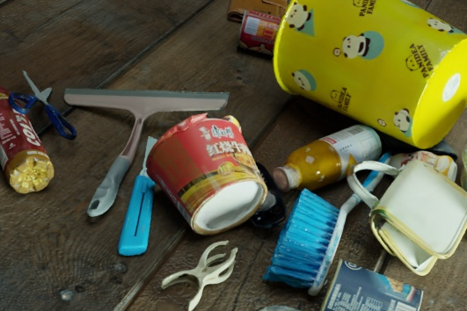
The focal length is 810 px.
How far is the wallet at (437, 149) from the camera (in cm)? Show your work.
Edges: (381, 143), (454, 150)
Actual span parallel to the image plane ~ 11.8 cm
Apparent span = sqrt((454 - 381)**2 + (150 - 143)**2) = 73 px
Depth = focal length * actual span / apparent span = 810 * 11.8 / 73 = 130.9 cm
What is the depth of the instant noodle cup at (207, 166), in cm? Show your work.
Edges: (183, 120), (231, 229)
Actual span parallel to the image plane ~ 15.4 cm
Apparent span = sqrt((231 - 183)**2 + (229 - 120)**2) = 119 px
Depth = focal length * actual span / apparent span = 810 * 15.4 / 119 = 104.8 cm
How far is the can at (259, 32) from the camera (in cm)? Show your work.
Edges: (263, 12), (253, 51)
Actual span parallel to the image plane ~ 7.1 cm
Apparent span = sqrt((263 - 253)**2 + (51 - 12)**2) = 40 px
Depth = focal length * actual span / apparent span = 810 * 7.1 / 40 = 143.8 cm
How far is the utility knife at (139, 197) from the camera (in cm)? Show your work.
Edges: (156, 138), (130, 256)
Actual span parallel to the image plane ~ 15.9 cm
Apparent span = sqrt((156 - 130)**2 + (256 - 138)**2) = 121 px
Depth = focal length * actual span / apparent span = 810 * 15.9 / 121 = 106.4 cm
